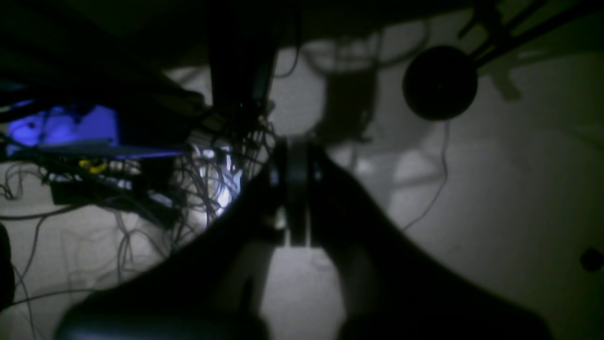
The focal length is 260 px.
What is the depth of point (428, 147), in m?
0.65
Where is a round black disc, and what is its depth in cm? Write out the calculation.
Location: (441, 77)
Endpoints: (405, 97), (475, 69)
Apparent span = √((475 - 405)² + (97 - 69)²) = 75 px
Physical span ≈ 17.6 cm
Distance = focal length · physical span / apparent span = 260 · 17.6 / 75 = 61.0 cm
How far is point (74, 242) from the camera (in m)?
0.67
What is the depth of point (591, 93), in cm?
61.9
